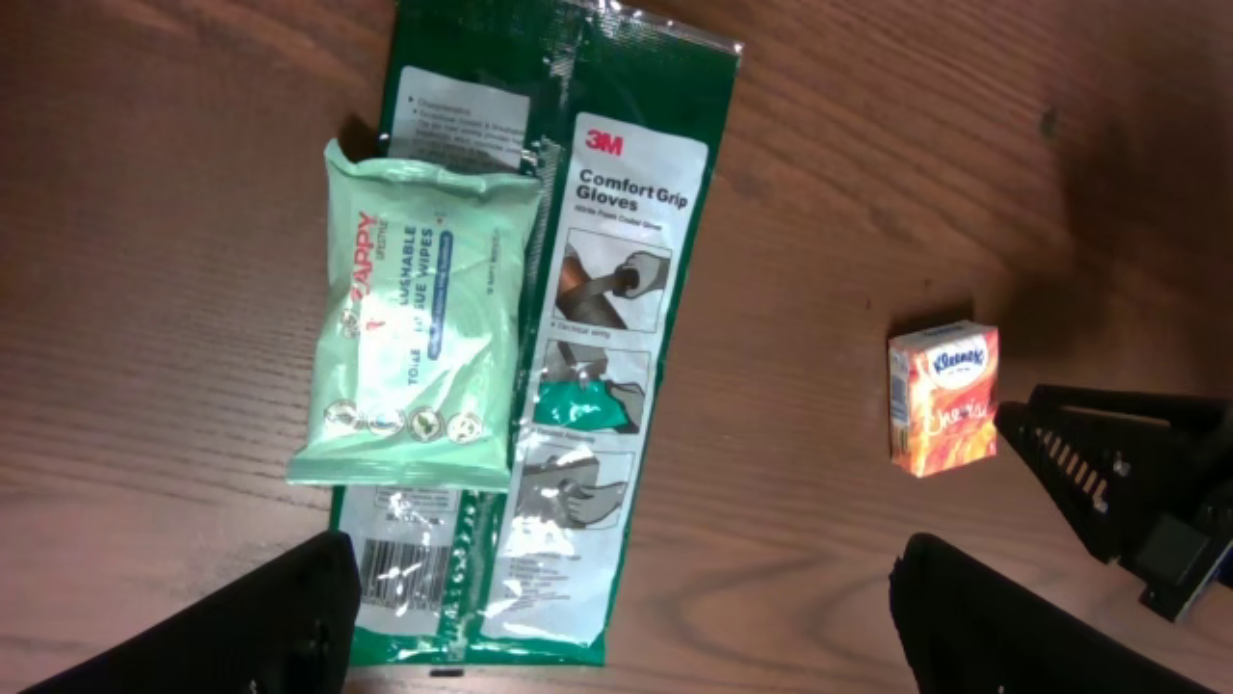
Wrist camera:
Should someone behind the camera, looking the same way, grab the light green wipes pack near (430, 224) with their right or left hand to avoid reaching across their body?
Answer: left
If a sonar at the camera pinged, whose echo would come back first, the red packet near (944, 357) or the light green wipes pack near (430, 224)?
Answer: the light green wipes pack
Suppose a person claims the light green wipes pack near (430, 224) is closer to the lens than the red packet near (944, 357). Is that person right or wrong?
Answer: right
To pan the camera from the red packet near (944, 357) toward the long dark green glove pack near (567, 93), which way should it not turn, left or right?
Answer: right
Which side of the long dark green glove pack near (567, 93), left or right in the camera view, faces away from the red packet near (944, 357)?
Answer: left
